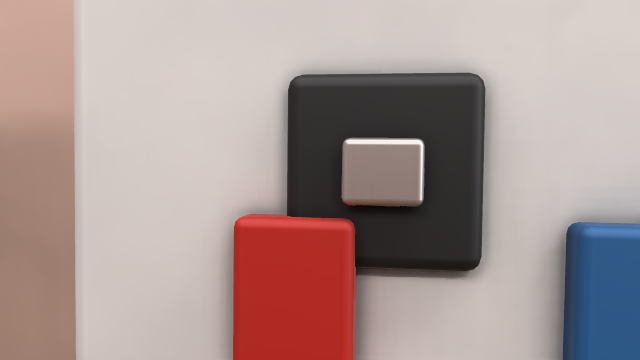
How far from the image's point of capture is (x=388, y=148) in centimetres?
21.7

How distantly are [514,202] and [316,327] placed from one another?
0.106 m

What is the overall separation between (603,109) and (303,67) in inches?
5.34

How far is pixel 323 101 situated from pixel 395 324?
10.9cm

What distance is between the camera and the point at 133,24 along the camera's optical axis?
0.814 feet

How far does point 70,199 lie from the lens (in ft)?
2.987

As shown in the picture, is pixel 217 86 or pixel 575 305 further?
pixel 217 86

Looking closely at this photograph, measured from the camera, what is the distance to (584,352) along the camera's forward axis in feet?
0.689

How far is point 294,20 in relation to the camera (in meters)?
0.238

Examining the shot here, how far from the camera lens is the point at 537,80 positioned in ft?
0.736

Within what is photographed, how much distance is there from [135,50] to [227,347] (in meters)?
0.154

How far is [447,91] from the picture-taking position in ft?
0.721

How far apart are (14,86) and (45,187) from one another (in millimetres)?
193

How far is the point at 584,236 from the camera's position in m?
0.209

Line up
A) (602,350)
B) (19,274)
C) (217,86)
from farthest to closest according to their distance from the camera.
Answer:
(19,274)
(217,86)
(602,350)

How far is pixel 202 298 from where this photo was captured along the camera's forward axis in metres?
0.248

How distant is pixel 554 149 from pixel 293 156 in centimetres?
11.7

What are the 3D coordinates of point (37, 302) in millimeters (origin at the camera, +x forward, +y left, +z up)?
(926, 521, -226)

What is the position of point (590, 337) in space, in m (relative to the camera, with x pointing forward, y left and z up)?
(0.209, -0.113, -0.066)

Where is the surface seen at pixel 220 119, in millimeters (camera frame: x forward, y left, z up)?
(244, 48, 29)

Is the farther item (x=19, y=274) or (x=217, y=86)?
(x=19, y=274)

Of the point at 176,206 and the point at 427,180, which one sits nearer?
the point at 427,180

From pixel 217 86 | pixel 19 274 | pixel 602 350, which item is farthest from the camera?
pixel 19 274
